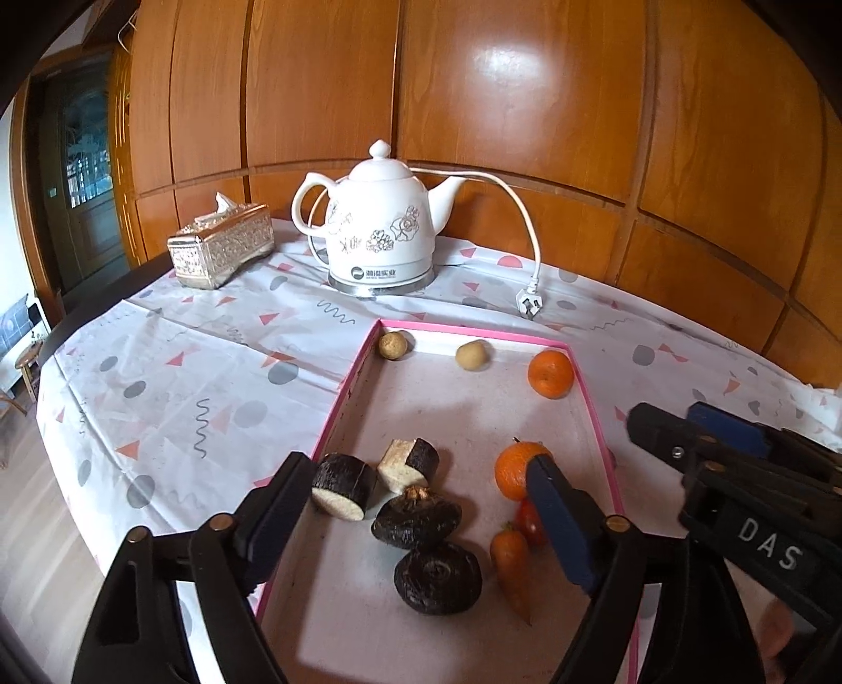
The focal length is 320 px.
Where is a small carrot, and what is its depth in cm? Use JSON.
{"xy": [510, 549], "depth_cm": 14.8}
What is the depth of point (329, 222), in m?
0.374
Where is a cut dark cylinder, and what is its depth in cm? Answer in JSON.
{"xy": [343, 481], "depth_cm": 16.3}
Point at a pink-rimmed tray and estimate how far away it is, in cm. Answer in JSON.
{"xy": [334, 618], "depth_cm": 12.8}
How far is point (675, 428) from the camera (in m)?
0.094
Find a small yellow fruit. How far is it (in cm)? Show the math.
Pixel: (472, 354)
Edges: (456, 361), (487, 351)
Apparent size = √((487 − 456)² + (361 − 351)²) = 33 px
Actual size ≈ 3.0 cm
Distance = focal length × actual size ÷ apparent size = 320 × 3.0 ÷ 33 = 29.1 cm
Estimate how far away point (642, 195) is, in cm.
34.4
